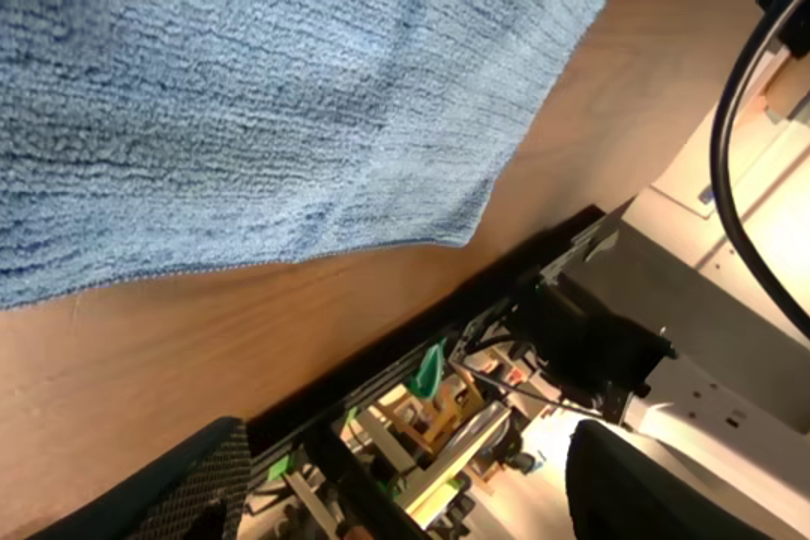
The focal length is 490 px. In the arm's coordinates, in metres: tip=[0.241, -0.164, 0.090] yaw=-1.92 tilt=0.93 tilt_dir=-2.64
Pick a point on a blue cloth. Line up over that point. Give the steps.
Blue cloth: at (164, 135)
Spot straight below the gripper: (142, 173)
Offset right in the picture: about 0.011 m
Offset up in the picture: about 0.006 m
Picture right, in the arm's axes = (cos(yaw), sin(yaw)) = (cos(-1.92), sin(-1.92)) = (-0.342, -0.940)
Picture up, in the arm's axes = (-sin(yaw), cos(yaw)) = (0.940, -0.342)
Move = offset right * picture right + offset up * picture up = 0.011 * (-0.342, -0.940) + 0.006 * (0.940, -0.342) = (0.002, -0.012) m
Goal = tip + move = (0.241, -0.164) + (0.002, -0.012) = (0.243, -0.176) m
Distance to move = sqrt(0.002^2 + (-0.012)^2) = 0.012 m
Lined up before the move (within 0.02 m)? 0.012 < 0.02, so yes
